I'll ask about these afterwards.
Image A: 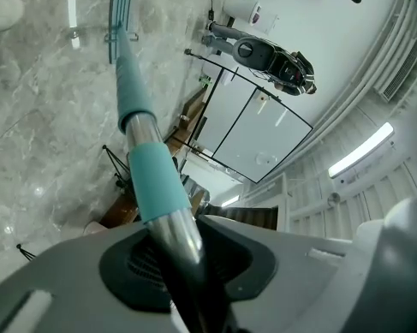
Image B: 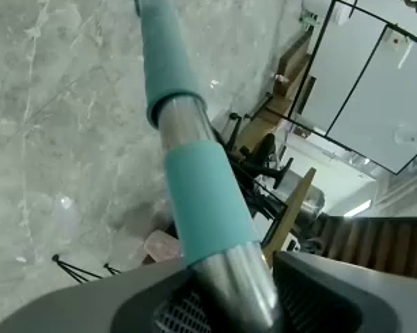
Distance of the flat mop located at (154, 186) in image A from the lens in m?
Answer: About 0.08 m.
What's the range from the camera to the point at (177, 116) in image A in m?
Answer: About 2.05 m.
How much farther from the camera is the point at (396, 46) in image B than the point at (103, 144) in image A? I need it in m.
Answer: 0.29 m.
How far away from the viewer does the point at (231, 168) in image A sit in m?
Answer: About 2.15 m.
